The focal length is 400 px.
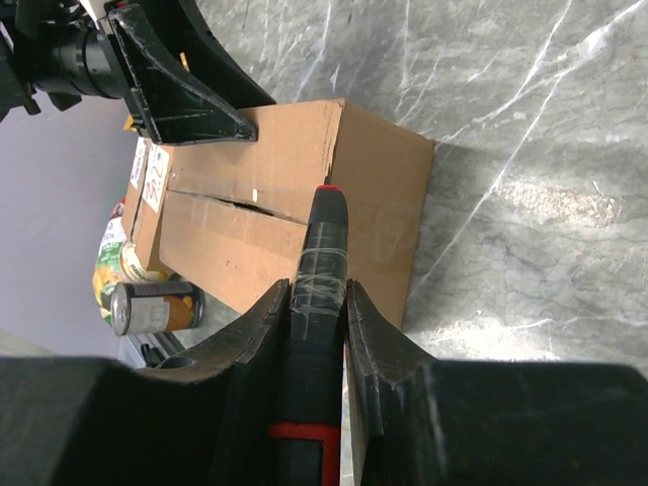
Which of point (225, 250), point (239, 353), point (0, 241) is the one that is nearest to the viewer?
point (239, 353)

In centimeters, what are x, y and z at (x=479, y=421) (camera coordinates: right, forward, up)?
(1.1, 3.1, -1.4)

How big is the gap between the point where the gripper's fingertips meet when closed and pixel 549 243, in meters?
0.172

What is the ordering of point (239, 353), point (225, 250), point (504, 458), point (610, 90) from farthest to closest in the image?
1. point (225, 250)
2. point (610, 90)
3. point (239, 353)
4. point (504, 458)

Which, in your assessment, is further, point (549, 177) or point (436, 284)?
point (436, 284)

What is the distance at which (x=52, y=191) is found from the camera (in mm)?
727

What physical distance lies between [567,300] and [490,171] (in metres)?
0.098

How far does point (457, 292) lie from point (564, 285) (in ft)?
0.238

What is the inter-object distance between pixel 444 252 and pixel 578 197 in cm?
9.6

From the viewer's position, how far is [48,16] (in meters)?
0.305

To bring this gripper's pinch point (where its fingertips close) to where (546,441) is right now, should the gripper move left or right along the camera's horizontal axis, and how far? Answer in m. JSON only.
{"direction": "right", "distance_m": 0.022}

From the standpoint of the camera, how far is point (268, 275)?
0.281 m

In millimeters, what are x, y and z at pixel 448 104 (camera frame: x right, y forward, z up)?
(90, 306, 105)

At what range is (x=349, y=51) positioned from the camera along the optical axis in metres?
0.390

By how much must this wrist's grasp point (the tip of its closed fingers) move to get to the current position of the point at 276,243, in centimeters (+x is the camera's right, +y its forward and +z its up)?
(-3.3, 12.7, 1.7)

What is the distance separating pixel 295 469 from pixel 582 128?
0.246 m

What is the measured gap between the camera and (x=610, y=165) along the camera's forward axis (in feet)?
0.739

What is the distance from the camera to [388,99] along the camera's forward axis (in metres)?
0.350

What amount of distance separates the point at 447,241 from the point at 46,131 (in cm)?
74.0

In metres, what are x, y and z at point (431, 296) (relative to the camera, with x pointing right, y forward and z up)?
(0.077, 0.307, -0.043)

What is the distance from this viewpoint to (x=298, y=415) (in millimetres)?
102

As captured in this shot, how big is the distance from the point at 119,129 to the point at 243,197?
0.585 metres

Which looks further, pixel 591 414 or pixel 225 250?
pixel 225 250

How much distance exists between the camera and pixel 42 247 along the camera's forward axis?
0.740 m

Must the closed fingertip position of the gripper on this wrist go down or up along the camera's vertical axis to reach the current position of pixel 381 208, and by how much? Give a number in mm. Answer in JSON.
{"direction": "up", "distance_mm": 41}

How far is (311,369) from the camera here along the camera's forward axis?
0.360ft

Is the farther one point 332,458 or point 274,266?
point 274,266
